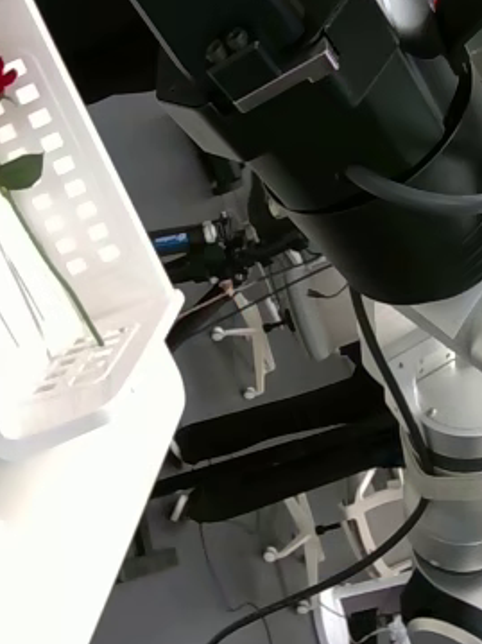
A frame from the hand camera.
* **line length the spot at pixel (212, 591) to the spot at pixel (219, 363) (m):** 1.20
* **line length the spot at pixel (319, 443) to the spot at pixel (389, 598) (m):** 2.43
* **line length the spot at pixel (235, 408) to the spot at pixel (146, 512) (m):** 1.21
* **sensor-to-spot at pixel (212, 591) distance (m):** 2.56
